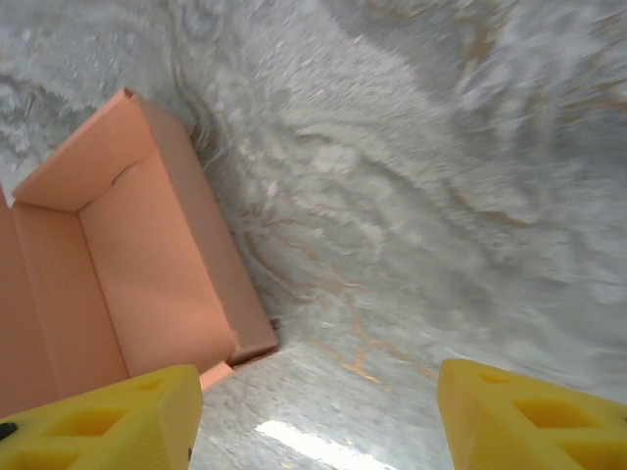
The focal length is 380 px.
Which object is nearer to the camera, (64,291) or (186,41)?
(64,291)

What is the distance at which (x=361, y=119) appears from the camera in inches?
7.49

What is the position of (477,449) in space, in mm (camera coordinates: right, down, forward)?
(32, 42, 74)

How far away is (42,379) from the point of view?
183mm

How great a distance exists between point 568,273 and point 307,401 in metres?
0.13

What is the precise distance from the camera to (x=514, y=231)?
0.16 metres

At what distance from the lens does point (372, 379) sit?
0.17 m

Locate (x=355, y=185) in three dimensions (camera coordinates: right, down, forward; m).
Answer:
(0.020, -0.024, 0.187)

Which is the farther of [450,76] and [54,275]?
[54,275]

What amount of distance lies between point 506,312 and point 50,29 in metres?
0.38

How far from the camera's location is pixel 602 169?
5.83 inches

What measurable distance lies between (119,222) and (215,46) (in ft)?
0.41

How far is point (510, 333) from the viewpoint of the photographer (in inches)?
6.02

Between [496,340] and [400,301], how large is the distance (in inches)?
1.63

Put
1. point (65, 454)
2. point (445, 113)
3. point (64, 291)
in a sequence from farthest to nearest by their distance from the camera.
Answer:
point (64, 291)
point (445, 113)
point (65, 454)

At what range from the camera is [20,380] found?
0.570 ft

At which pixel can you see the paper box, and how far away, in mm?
(127,265), 235 mm

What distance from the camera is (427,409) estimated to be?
0.528ft
